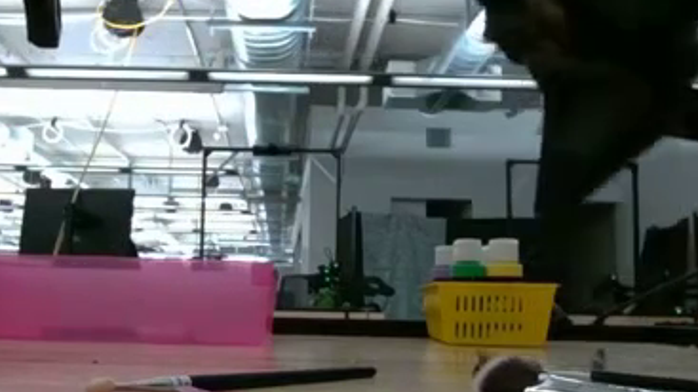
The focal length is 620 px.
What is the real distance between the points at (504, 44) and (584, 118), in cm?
8.7
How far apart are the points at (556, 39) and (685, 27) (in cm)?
7.7
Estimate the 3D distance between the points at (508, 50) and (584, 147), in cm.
10.3
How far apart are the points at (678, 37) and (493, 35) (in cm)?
9.9
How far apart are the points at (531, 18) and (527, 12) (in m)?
0.007
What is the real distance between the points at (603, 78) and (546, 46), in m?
0.089
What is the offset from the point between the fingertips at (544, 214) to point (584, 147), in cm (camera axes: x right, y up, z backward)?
0.9, 3.1, 2.4
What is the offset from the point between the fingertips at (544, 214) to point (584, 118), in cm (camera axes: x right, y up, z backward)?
1.1, 4.5, 2.0
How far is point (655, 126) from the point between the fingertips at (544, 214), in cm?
6.4
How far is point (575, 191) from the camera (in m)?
0.308
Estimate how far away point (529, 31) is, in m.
0.347
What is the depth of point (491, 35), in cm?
35.8
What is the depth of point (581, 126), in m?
0.301
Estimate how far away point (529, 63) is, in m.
0.305
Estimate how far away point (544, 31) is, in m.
0.344
